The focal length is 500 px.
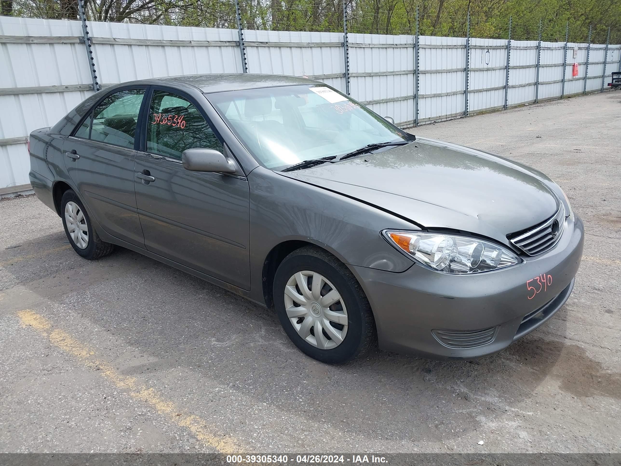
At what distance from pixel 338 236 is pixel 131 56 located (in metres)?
7.65

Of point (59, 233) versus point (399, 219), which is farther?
point (59, 233)

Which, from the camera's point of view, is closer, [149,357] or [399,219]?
[399,219]

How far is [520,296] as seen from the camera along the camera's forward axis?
2.45 metres

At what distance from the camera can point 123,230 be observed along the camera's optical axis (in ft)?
13.5

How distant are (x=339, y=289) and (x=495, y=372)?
1.00 m

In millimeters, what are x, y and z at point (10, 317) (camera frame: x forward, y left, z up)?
(3746, 2237, -629)

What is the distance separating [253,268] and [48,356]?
1.43 meters

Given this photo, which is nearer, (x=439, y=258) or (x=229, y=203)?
(x=439, y=258)

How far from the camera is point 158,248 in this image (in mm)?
3812

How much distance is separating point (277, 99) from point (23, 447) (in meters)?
2.60

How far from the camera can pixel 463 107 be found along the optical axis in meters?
17.5

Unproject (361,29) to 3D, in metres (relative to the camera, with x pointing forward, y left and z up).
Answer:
(17.50, -1.79, 7.08)

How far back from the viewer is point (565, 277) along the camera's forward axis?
2754 mm

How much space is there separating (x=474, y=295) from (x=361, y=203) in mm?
721

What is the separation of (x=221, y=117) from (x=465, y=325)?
2.01 m

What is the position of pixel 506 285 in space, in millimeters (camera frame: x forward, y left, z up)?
(2404, -936, -253)

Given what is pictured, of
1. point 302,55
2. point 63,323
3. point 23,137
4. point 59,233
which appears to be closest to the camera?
point 63,323

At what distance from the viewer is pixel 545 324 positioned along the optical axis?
3.25 meters

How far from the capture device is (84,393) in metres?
2.78

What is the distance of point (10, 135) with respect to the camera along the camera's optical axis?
25.2 ft

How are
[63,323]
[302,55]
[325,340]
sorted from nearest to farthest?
[325,340]
[63,323]
[302,55]

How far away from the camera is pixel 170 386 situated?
111 inches
